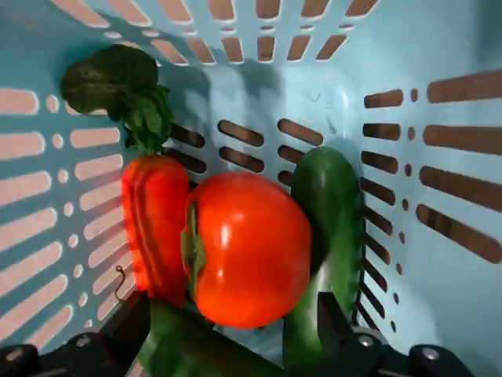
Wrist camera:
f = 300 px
- Putting the tomato at column 249, row 247 into the spot the red carrot-like vegetable at column 154, row 228 currently occupies means moving it which way in the image, left or right?
- left
- Suppose the picture is spun 180°: on which side of the tomato at column 249, row 247 does the red carrot-like vegetable at column 154, row 228 land, left or right?
- right
